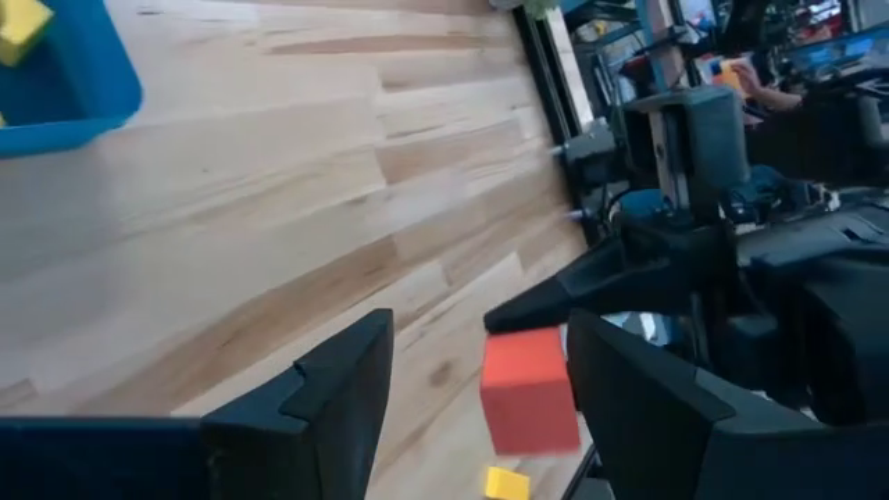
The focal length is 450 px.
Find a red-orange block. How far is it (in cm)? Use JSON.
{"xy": [525, 384], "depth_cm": 14.9}
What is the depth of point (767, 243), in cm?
17.3
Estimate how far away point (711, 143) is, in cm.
15.2
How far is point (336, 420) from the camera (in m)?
0.065
